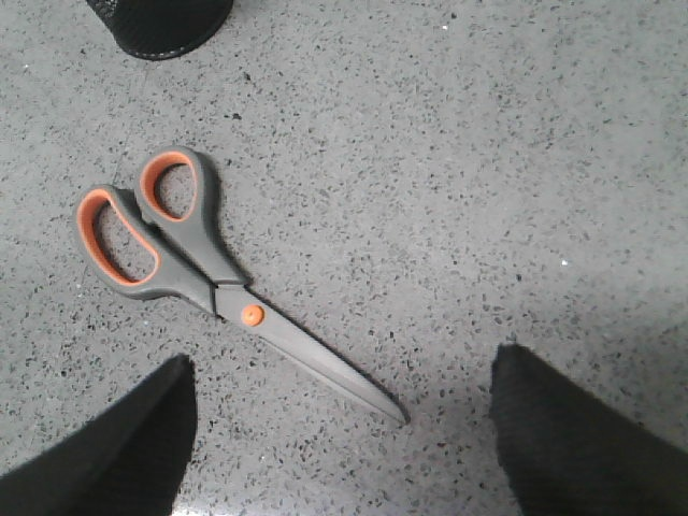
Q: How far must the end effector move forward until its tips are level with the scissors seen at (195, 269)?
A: Roughly 0.14 m.
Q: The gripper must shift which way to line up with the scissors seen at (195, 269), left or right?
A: I'm going with left.
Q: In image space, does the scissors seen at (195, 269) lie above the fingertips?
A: Yes.
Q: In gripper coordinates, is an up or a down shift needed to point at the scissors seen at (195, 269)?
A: It's down in the gripper's frame.
